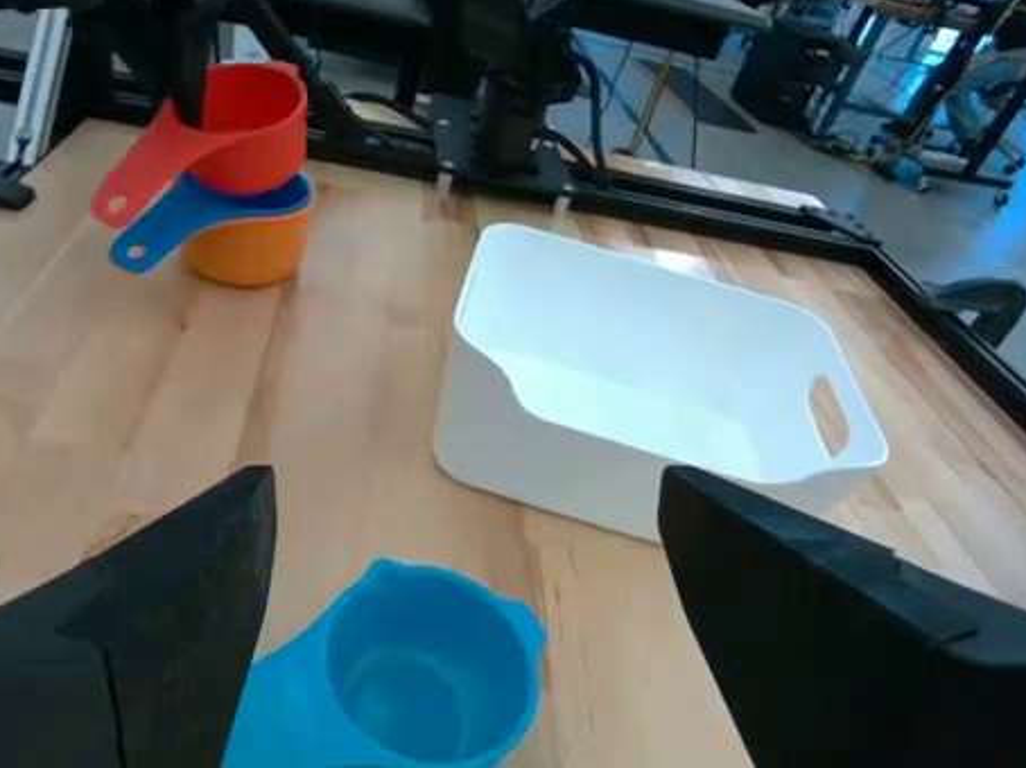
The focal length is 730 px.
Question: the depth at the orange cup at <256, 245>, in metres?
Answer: 0.439

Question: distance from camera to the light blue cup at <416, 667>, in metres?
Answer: 0.273

